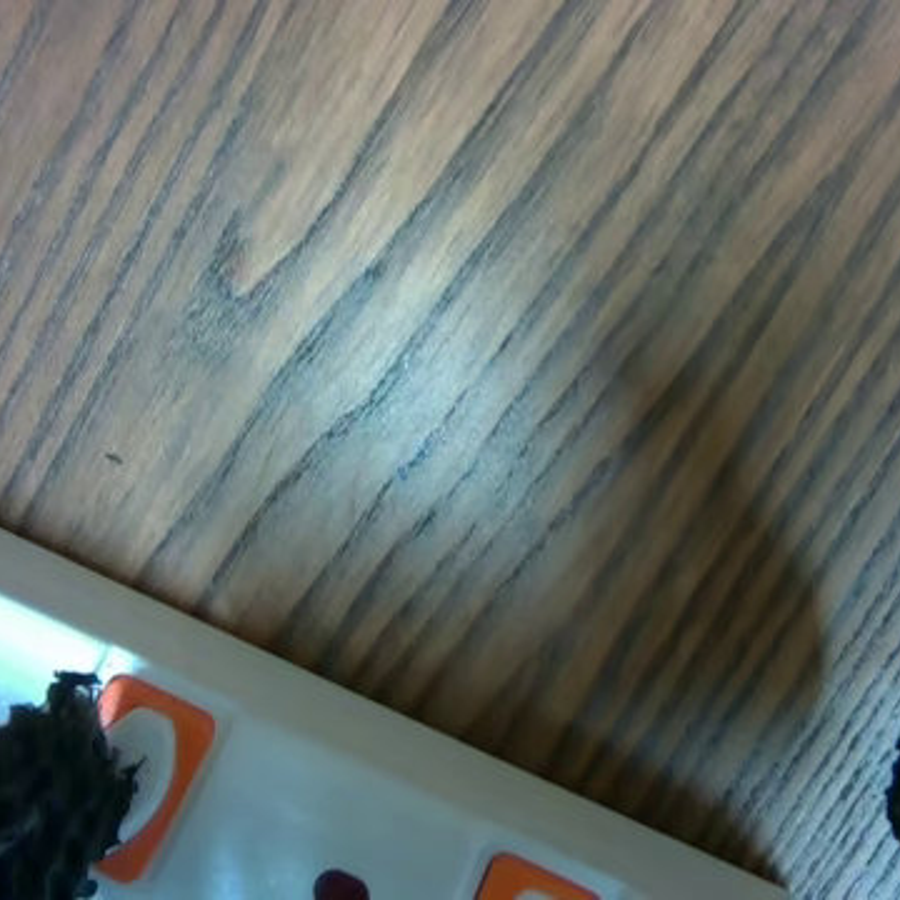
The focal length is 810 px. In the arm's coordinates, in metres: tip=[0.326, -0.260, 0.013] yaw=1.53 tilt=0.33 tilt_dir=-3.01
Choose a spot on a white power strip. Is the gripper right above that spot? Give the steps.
White power strip: at (308, 788)
Where the gripper would land: (535, 665)
Gap right in the image ~ -0.027 m
Gap up in the image ~ -0.008 m
Image right, in the arm's axes = (cos(yaw), sin(yaw)) = (cos(1.53), sin(1.53)) = (0.041, 0.999)
Image up, in the arm's axes = (-sin(yaw), cos(yaw)) = (-0.999, 0.041)
Move = gap right * image right + gap up * image up = -0.027 * (0.041, 0.999) + (-0.008) * (-0.999, 0.041) = (0.007, -0.027) m
Goal = tip + move = (0.326, -0.260) + (0.007, -0.027) = (0.333, -0.287) m
Distance to move = sqrt(0.007**2 + (-0.027)**2) = 0.028 m
Lined up (within 0.02 m)? 0.028 >= 0.02, so no
